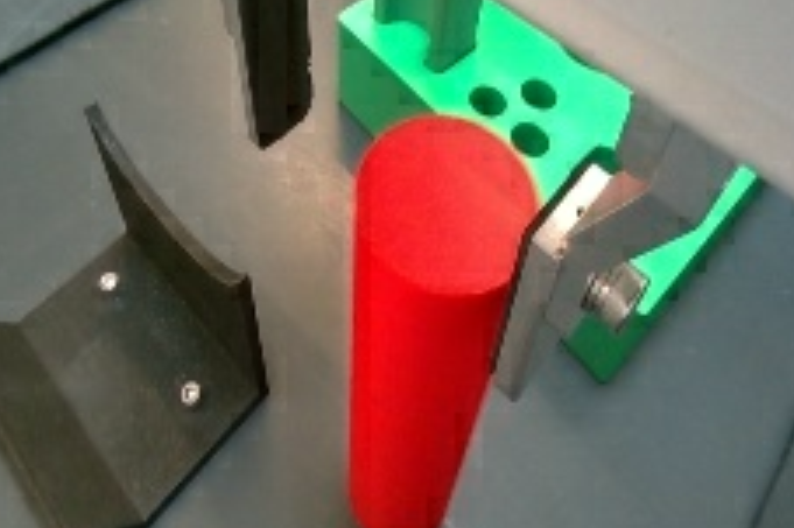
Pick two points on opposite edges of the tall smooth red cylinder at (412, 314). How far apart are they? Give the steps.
True span ≈ 14.4 cm
Endpoints: (357, 514), (466, 123)
Span in pixels = √((466 - 357)² + (514 - 123)²) = 406 px
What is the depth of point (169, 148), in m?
0.362
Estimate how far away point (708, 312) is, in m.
0.317
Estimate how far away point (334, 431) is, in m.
0.279
